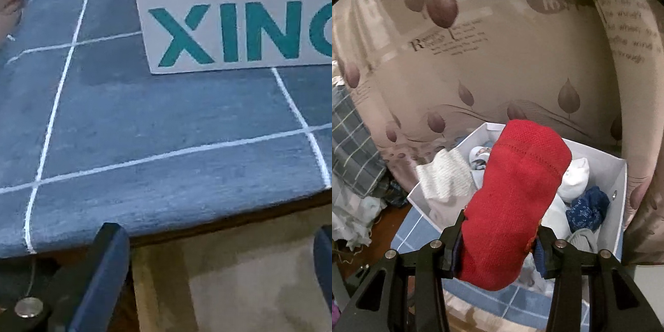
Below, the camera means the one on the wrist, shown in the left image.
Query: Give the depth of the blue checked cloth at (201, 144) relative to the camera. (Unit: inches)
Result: 7 inches
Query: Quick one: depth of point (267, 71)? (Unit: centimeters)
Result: 21 centimeters
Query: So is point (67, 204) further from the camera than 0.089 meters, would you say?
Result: yep
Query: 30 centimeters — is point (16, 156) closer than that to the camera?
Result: yep
